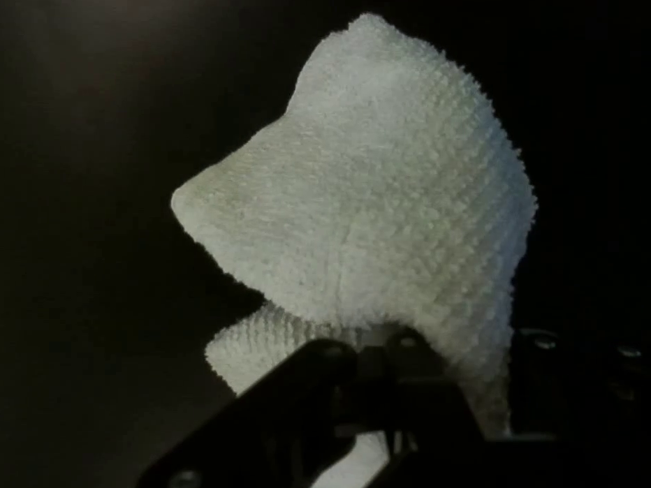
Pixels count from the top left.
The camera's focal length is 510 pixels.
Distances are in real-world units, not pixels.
Prompt: Find the distance between the spot at column 195, row 137 and the spot at column 234, row 96.
Response: 3.1 cm.

Prompt: Please tell me the depth of the spot at column 88, row 269 as seen from the camera.
Response: 27.2 cm.

Prompt: I'd like the distance from the camera to the spot at column 241, row 49.
Response: 28.3 cm.

Prompt: How much distance separates the camera from the spot at column 112, row 233?
Response: 27.3 cm.

